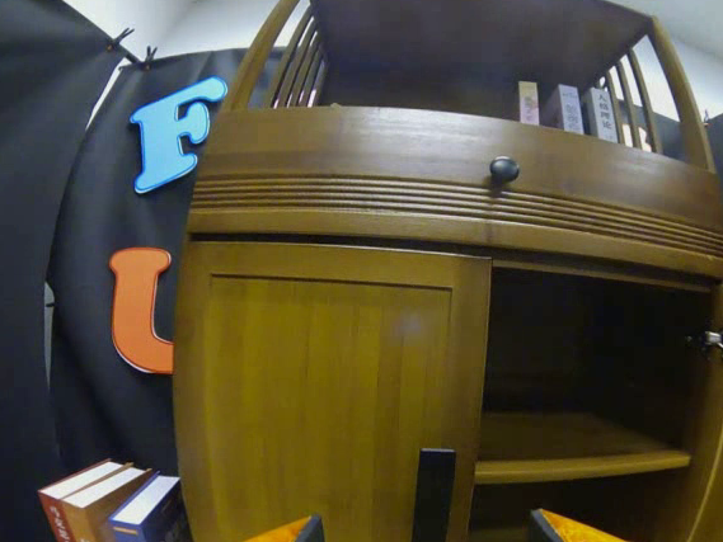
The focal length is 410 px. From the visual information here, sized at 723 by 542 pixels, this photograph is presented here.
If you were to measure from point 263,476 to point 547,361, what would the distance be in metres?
0.51

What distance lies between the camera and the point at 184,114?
836mm

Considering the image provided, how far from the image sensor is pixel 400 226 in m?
0.33

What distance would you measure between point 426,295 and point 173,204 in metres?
0.69

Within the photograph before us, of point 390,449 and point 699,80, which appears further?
point 699,80

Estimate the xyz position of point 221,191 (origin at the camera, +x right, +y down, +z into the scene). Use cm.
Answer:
(-12.8, -8.5, 34.5)

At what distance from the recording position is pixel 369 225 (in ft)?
1.08

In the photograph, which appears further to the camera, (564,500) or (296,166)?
(564,500)

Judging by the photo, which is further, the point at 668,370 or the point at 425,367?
the point at 668,370

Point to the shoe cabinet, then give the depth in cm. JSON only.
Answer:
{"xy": [454, 185], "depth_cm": 33.3}

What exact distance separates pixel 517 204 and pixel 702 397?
0.30m

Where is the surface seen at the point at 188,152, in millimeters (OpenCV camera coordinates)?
(-393, -311, 815)

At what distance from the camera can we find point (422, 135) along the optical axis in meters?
0.35

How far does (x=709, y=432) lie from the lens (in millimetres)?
260

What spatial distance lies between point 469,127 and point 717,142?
113.1 cm

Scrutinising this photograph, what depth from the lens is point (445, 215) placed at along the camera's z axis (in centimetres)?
32.8

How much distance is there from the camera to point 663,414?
34.9 centimetres

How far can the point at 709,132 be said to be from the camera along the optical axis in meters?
0.86

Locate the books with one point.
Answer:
(117, 521)
